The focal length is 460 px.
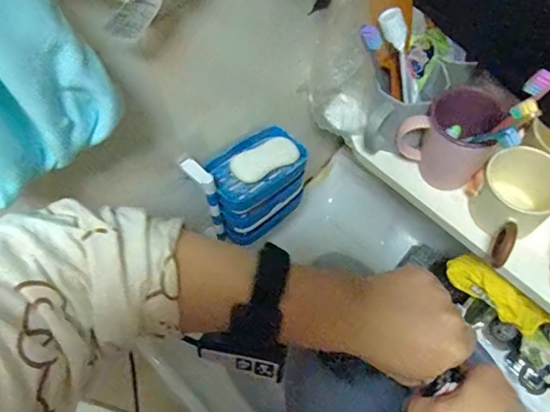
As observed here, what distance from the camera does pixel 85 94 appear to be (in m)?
0.311

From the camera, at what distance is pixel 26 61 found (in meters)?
0.272

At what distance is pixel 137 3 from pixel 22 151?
0.417ft

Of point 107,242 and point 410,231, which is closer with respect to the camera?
point 107,242

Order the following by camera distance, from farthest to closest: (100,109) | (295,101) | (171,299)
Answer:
(295,101), (100,109), (171,299)

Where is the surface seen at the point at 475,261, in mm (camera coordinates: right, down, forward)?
(264, 74, 586)

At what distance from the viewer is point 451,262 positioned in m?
0.594

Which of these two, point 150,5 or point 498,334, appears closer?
point 150,5

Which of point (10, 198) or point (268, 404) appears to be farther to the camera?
point (268, 404)

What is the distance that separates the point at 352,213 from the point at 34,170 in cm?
56.5

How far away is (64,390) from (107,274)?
69 millimetres

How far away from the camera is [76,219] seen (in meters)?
0.302

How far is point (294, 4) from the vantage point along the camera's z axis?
49.8cm

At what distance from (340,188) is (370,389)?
1.091 ft

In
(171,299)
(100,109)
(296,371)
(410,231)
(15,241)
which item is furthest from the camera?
(410,231)

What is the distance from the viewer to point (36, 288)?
0.256m

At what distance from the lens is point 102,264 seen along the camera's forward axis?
284mm

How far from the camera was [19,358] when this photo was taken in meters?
0.237

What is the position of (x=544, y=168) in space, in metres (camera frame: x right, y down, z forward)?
(0.331, -0.046, 0.545)

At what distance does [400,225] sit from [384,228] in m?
0.029

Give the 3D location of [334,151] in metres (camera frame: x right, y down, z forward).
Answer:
(0.106, -0.097, 0.808)

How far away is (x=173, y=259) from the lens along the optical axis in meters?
0.300

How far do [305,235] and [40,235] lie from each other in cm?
57.5
